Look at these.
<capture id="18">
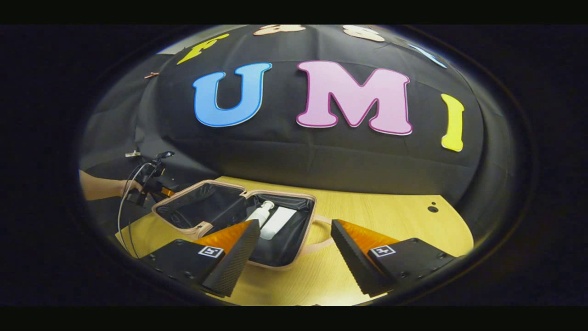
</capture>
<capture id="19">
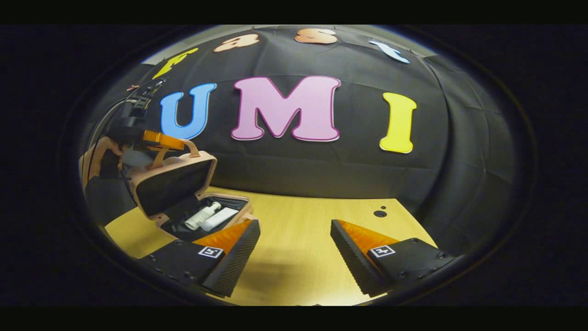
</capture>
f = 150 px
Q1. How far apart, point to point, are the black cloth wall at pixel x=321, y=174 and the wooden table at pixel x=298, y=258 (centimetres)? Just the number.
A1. 34.0

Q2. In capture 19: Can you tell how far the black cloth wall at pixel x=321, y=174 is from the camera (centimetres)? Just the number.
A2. 53.9

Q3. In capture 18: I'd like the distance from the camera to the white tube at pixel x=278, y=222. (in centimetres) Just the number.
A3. 38.5

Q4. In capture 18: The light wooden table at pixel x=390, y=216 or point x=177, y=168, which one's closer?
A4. light wooden table at pixel x=390, y=216

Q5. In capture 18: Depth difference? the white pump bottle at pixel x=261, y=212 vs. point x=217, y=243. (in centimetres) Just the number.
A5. 33.0

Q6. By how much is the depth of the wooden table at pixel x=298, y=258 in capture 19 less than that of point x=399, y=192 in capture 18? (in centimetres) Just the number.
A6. 18.4

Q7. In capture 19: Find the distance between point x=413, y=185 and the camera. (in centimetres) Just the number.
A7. 51.5

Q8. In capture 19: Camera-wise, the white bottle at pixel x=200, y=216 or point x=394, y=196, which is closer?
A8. white bottle at pixel x=200, y=216

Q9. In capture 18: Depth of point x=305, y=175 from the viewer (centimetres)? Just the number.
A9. 54.0

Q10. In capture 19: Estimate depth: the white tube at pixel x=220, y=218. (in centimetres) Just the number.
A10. 42.7

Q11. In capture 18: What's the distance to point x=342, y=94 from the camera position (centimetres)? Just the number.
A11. 36.2

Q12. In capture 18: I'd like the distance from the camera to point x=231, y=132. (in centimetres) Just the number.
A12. 48.0

